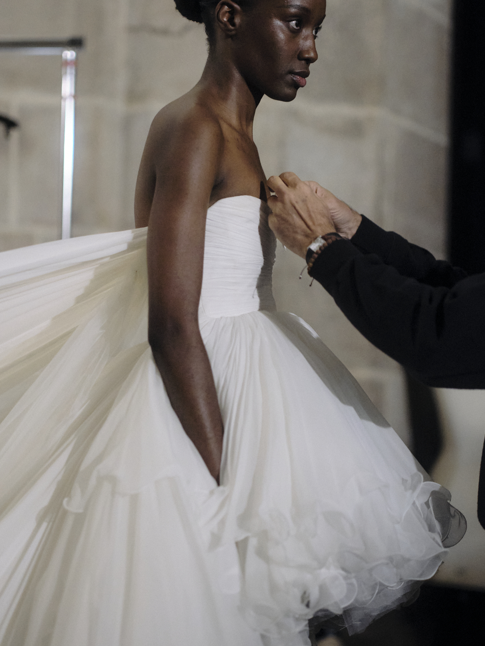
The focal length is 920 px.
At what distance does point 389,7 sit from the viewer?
2.97 m

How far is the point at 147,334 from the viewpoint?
5.09ft

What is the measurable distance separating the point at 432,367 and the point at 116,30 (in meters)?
2.06

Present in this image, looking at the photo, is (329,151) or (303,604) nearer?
(303,604)

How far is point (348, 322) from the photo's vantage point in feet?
9.82

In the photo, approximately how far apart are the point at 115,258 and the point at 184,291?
0.29 m

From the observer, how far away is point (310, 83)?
2955 millimetres

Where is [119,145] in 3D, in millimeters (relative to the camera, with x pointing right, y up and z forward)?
(-417, 602, 3133)

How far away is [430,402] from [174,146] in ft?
5.76

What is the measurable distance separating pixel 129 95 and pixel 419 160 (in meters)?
1.02

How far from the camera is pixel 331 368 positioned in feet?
5.24

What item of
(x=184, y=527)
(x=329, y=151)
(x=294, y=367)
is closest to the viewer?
(x=184, y=527)

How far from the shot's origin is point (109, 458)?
1303 mm

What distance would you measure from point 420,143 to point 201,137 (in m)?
1.91

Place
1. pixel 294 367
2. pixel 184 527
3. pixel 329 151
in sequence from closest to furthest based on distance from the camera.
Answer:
pixel 184 527 → pixel 294 367 → pixel 329 151

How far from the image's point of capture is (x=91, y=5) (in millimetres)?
3080

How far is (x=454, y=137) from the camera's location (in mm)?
3346

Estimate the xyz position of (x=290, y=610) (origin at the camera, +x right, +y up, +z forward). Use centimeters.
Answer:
(7, -40, 126)

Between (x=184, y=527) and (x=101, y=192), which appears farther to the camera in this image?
(x=101, y=192)

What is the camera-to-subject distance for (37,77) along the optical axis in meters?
3.07

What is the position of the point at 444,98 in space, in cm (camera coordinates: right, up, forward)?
(73, 81, 331)

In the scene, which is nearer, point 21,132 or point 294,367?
point 294,367

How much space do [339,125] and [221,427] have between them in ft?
5.90
